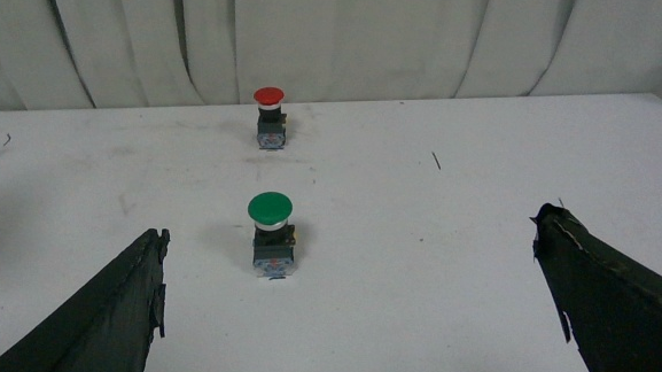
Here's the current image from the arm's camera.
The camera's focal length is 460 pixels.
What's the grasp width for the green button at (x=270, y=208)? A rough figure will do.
About 4 centimetres
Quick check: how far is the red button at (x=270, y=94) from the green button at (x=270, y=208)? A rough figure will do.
About 22 centimetres
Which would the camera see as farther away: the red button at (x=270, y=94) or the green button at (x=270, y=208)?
The red button
